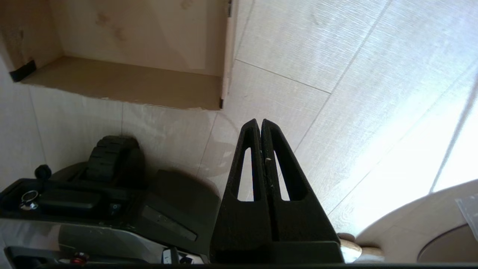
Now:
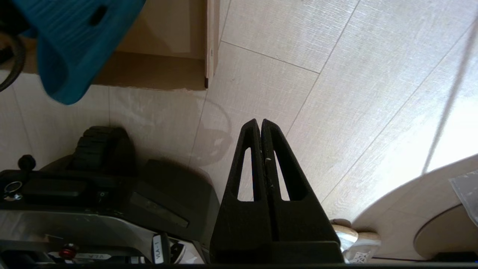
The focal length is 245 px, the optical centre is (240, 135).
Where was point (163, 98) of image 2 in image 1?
[176, 111]
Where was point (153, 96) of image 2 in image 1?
[165, 109]
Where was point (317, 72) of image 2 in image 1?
[328, 92]
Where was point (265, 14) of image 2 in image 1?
[280, 36]
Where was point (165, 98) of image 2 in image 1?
[177, 111]
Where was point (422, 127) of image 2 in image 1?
[431, 149]
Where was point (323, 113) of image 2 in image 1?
[332, 131]
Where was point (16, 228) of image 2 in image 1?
[31, 236]
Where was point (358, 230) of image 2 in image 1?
[361, 245]
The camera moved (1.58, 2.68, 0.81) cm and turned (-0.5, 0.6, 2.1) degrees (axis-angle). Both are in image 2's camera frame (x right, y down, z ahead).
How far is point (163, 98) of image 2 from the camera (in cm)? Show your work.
Same point in image 1: (176, 111)
Lens distortion: small
Without the rotation = (176, 111) rotated by (0.5, -0.6, -2.1) degrees = (172, 111)
Parallax in y = 111 - 98 = 13 px
Pixels from centre = 111 - 135 = -24 px
Depth = (focal length × move down - pixels from centre × move ahead) / parallax = (245 × 2.68 - (-24) × 0.81) / 13 = (656.6 - (-19.44)) / 13 = 676.04 / 13 = 52.0 cm
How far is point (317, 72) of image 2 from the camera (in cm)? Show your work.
Same point in image 1: (328, 92)
Lens distortion: small
Without the rotation = (328, 92) rotated by (0.5, -0.6, -2.1) degrees = (324, 87)
Parallax in y = 87 - 72 = 15 px
Pixels from centre = 87 - 135 = -48 px
Depth = (focal length × move down - pixels from centre × move ahead) / parallax = (245 × 2.68 - (-48) × 0.81) / 15 = (656.6 - (-38.88)) / 15 = 695.48 / 15 = 46.4 cm
